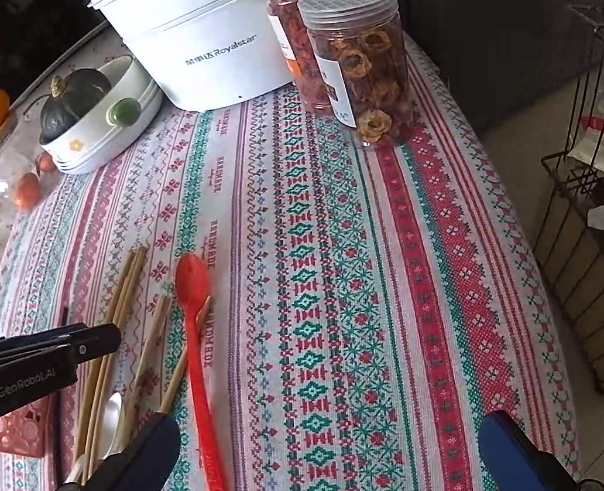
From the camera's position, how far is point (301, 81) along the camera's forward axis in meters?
0.274

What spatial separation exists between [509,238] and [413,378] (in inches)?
4.05

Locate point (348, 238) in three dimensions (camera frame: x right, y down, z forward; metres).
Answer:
(0.029, -0.005, 0.226)

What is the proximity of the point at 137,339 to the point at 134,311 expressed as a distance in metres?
0.024

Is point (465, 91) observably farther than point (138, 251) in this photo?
Yes

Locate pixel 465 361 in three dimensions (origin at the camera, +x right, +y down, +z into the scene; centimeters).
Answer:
(8.2, 5.6, 16.1)

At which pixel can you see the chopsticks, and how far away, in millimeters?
[103,368], 235 millimeters

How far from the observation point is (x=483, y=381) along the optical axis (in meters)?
0.151

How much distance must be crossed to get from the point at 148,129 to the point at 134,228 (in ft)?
0.499

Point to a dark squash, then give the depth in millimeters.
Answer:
[77,117], 333 millimeters

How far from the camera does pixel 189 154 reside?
1.077 feet

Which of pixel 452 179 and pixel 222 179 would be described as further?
pixel 222 179

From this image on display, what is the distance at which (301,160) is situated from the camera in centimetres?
27.6

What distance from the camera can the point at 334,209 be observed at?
242mm

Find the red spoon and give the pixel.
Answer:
(198, 391)

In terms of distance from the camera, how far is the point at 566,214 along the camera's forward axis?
312 mm

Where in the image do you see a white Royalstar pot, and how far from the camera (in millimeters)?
(206, 47), 268 millimeters

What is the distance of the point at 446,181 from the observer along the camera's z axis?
226 mm

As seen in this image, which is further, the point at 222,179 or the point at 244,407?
the point at 222,179

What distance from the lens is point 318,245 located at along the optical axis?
231mm

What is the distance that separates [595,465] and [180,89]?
0.672 m
